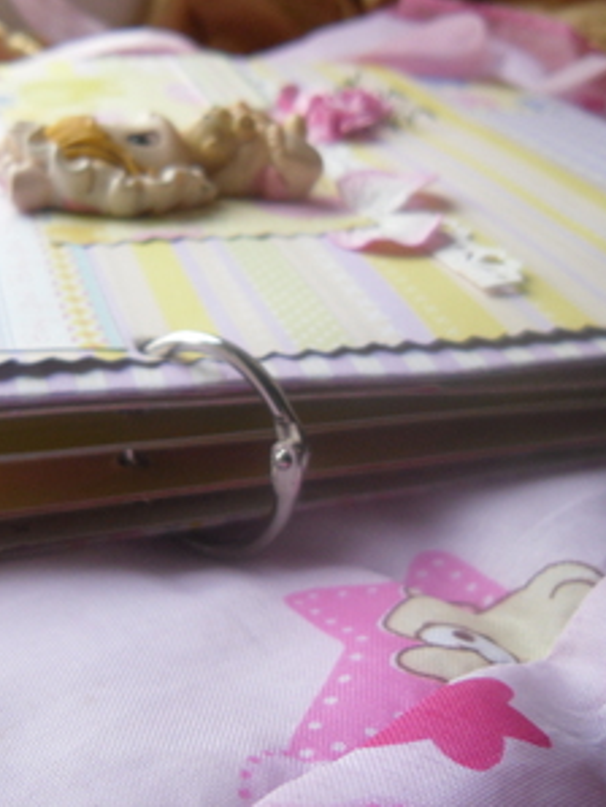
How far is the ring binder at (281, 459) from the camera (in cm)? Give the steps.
Edge pixels: (194, 330), (248, 554)
Real size ≈ 3.0 cm
Size in pixels = √((248 − 194)² + (554 − 330)²) = 230 px
Focal length ≈ 1200 px
Depth = focal length × real size ÷ size in pixels = 1200 × 3.0 ÷ 230 = 15.7 cm
